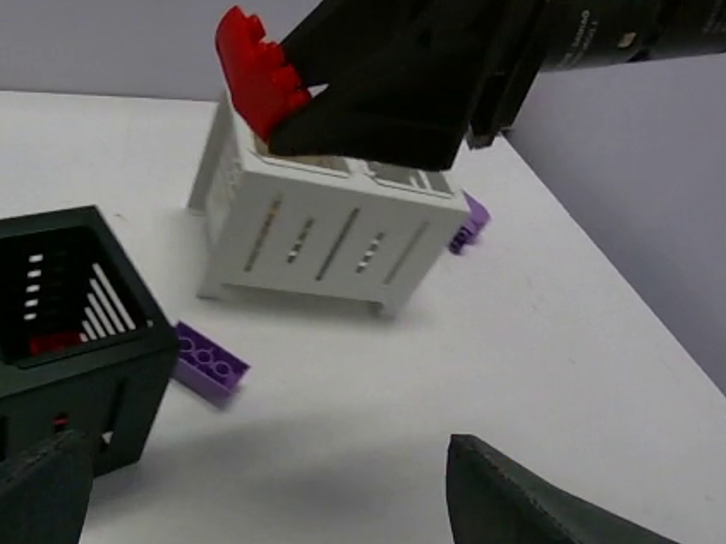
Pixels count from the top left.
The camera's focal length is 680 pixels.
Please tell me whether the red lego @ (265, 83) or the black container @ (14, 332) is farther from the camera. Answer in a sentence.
It would be the black container.

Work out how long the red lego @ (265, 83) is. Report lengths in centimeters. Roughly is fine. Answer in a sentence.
I'd say 4 centimetres.

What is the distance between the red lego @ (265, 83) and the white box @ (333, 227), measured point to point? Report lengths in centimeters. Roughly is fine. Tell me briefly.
About 26 centimetres apart.

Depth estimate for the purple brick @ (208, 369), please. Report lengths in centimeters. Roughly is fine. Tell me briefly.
Estimated at 49 centimetres.

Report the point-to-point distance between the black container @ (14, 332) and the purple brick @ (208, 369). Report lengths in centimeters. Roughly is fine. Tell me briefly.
About 14 centimetres, straight-line.

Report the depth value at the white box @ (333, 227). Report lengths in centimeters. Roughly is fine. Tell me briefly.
Roughly 51 centimetres from the viewpoint.

